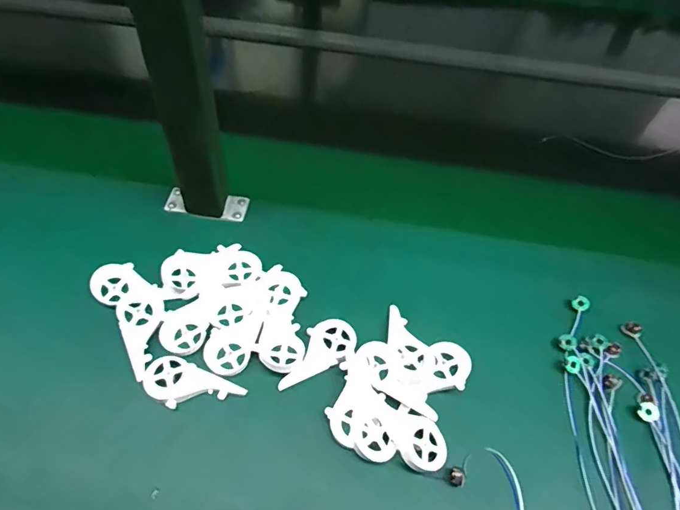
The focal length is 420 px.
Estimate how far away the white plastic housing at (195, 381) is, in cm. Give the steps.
Edge pixels: (161, 356), (242, 396)
Real span ≈ 8.5 cm
Span in the image = sqrt((242 - 161)^2 + (396 - 356)^2) = 90 px
Distance from the camera = focal length * real span / span in the image = 420 * 8.5 / 90 = 39.7 cm
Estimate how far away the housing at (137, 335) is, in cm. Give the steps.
Edge pixels: (123, 299), (141, 382)
Real span ≈ 8.6 cm
Span in the image = sqrt((141 - 123)^2 + (382 - 299)^2) = 85 px
Distance from the camera = focal length * real span / span in the image = 420 * 8.6 / 85 = 42.5 cm
